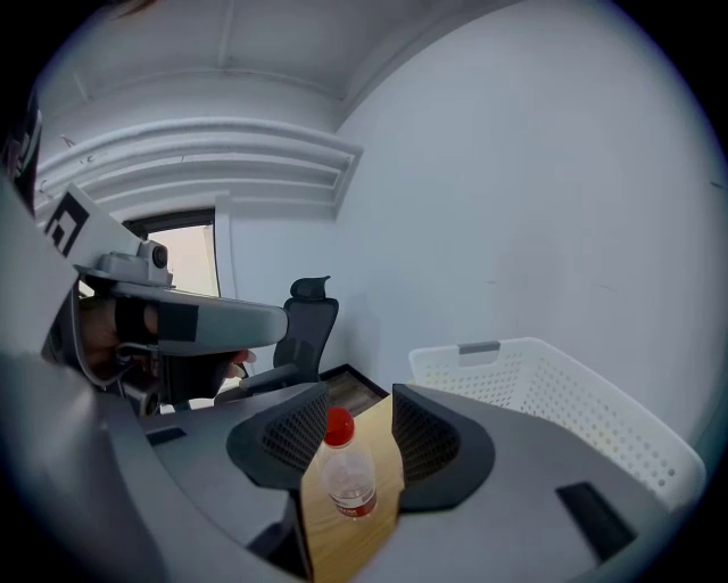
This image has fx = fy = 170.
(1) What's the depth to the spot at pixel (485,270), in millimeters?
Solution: 637 mm
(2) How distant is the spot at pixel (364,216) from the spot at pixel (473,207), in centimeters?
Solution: 78.2 cm
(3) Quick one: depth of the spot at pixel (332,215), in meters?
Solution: 1.552 m
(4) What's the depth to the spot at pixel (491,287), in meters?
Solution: 0.625 m
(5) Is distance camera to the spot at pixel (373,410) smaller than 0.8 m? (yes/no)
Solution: Yes
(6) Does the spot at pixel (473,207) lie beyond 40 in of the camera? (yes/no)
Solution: No
